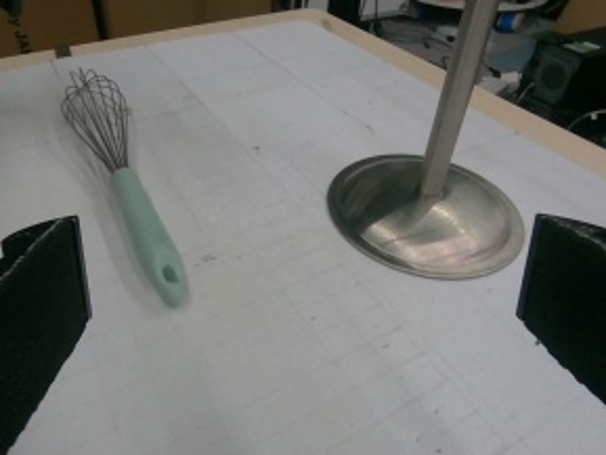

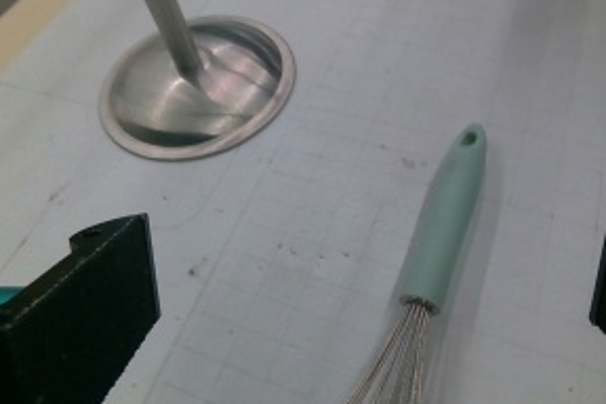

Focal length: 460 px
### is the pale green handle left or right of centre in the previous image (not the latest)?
Left.

